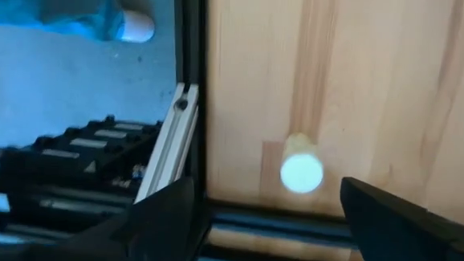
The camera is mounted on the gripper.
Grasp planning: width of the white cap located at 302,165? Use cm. Edge to edge, the white cap located at 302,165 spans 2.6 centimeters.
